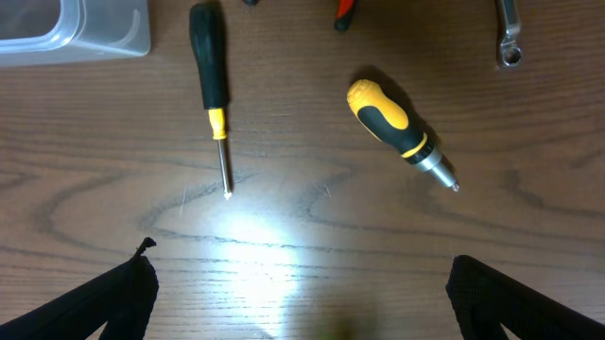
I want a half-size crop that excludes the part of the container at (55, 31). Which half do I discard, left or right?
left
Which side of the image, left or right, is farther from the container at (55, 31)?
right
